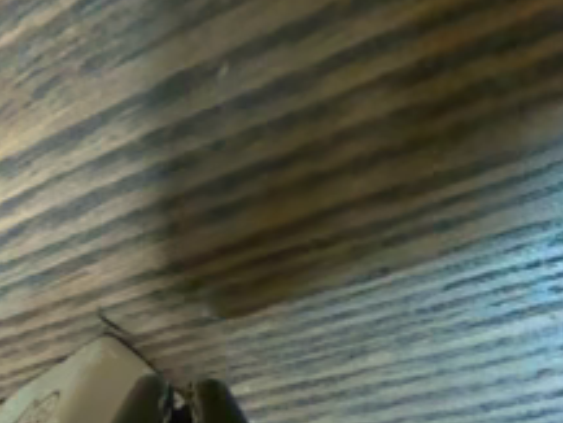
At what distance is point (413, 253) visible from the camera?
95mm

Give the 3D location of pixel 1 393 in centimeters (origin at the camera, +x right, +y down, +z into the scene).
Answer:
(-4.4, 2.9, 13.2)

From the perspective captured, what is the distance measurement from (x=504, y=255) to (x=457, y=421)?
0.03 metres

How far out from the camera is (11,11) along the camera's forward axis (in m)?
0.09

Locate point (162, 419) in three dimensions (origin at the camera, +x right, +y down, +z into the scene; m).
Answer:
(-0.012, 0.020, 0.083)

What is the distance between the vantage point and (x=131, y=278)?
0.358ft

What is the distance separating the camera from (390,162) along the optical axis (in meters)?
0.09

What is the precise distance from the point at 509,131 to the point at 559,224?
1.2 cm

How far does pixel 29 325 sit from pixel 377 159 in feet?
0.20

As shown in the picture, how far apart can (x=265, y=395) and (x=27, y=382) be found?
0.128 feet

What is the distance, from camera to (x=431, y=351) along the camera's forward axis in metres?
0.10

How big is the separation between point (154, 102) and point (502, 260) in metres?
0.04

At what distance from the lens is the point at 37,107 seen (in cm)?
9.7

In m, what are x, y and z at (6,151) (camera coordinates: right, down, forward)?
(-0.035, -0.007, 0.102)

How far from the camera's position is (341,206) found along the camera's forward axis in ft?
0.31

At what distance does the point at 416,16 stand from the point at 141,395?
47 mm

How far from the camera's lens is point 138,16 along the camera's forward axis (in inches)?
3.41

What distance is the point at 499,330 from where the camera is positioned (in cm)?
9.8
